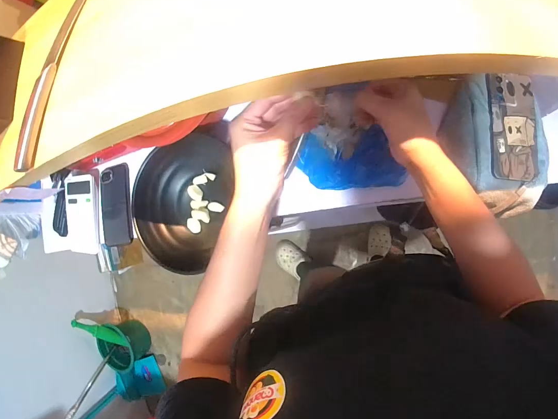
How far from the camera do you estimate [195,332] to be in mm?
323

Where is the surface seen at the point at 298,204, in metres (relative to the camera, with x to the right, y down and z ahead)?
(0.028, -0.007, 0.449)

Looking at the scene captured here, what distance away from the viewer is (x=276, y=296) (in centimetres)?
134.7

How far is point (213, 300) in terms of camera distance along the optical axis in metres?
0.321

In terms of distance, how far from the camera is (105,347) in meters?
1.547

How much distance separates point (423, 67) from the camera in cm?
20.4

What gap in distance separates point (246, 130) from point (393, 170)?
19.2 centimetres

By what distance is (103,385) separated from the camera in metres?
1.358

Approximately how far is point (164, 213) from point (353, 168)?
303 mm

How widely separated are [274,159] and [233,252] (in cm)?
10.3

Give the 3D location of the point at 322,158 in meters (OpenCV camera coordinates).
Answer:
(0.058, -0.069, 0.413)

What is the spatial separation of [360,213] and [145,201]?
747 millimetres

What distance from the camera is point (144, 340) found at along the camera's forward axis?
5.248 feet

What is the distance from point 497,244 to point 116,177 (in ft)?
1.997

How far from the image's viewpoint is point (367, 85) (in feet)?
1.022

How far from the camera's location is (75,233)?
57.5cm

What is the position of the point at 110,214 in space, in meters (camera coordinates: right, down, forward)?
(-0.325, 0.003, 0.543)
